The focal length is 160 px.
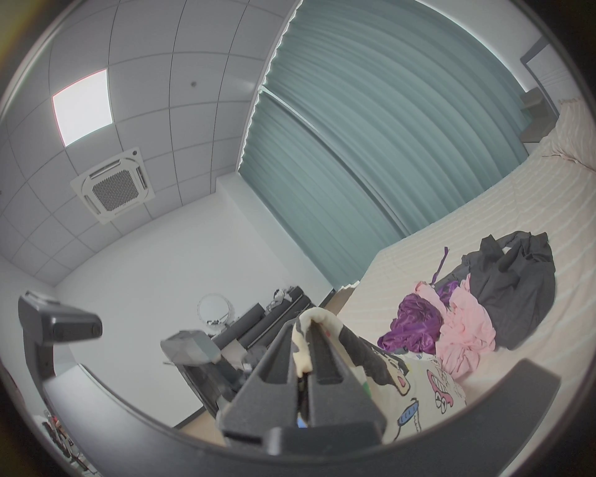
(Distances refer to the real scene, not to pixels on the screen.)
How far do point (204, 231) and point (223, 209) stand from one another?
56.1 centimetres

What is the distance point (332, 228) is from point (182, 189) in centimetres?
250.0

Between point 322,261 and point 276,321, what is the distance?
115.7 cm

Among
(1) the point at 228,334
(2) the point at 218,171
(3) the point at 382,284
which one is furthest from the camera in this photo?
(2) the point at 218,171

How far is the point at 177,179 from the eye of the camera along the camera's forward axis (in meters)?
2.03

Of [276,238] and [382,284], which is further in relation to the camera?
[276,238]

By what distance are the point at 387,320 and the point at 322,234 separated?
1724 mm

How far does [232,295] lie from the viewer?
229.3 cm

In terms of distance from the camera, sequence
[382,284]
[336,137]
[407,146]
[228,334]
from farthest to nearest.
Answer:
1. [228,334]
2. [336,137]
3. [407,146]
4. [382,284]

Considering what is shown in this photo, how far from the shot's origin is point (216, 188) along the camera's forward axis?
2.84 m

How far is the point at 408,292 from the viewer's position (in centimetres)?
66.7

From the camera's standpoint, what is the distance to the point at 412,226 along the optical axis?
138.4 centimetres

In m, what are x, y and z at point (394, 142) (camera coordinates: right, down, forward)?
(0.842, -0.836, 1.138)

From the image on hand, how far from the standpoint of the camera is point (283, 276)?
2625 mm

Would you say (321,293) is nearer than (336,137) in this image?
No

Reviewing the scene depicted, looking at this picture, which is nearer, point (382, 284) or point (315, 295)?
point (382, 284)

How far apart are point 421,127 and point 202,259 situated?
3.13m

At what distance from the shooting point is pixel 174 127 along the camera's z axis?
1366mm

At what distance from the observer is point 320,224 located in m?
2.22

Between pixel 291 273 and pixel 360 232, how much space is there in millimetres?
1240

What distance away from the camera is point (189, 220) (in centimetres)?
249.4

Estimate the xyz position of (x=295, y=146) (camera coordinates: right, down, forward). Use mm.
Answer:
(-25, -1147, 1830)

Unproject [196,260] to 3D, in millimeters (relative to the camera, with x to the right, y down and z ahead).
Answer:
(-1611, 345, 2274)
